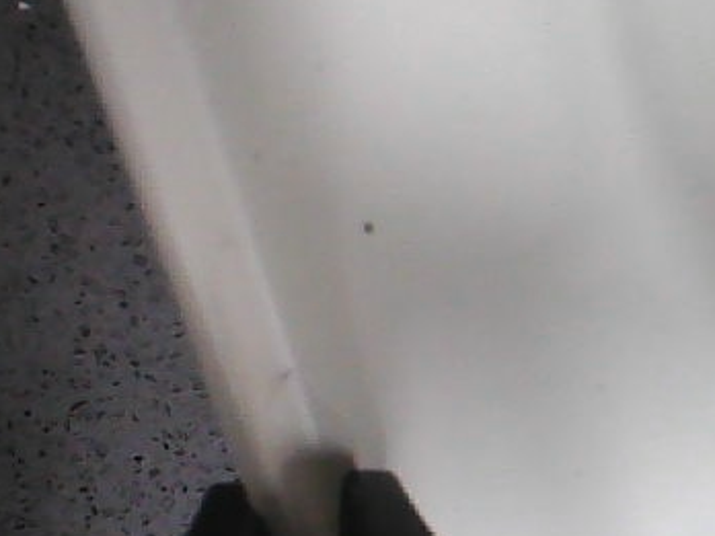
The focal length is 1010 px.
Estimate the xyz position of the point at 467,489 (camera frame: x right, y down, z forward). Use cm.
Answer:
(1.5, 3.1, 14.2)

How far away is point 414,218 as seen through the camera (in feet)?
0.455

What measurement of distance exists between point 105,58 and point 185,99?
52 millimetres

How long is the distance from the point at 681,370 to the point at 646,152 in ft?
0.102

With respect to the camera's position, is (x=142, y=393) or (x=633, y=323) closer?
(x=633, y=323)

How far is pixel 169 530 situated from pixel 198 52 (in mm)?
131

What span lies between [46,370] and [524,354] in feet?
0.408

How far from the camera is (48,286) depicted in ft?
0.738

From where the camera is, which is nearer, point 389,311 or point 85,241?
point 389,311

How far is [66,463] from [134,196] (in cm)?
6.2

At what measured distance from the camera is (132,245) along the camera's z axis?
22.8cm

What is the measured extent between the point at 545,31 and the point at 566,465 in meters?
0.059

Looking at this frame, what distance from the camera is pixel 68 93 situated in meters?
0.226

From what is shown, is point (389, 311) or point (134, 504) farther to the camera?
point (134, 504)

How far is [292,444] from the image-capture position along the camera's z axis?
133 mm

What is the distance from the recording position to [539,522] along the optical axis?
14.2 cm

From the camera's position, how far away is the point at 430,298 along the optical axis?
5.50 inches

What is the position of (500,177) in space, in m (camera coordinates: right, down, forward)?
(0.019, -0.012, 0.140)

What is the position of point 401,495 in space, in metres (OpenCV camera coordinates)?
(0.005, 0.025, 0.110)

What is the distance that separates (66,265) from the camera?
0.226 meters

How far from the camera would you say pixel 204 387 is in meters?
0.230
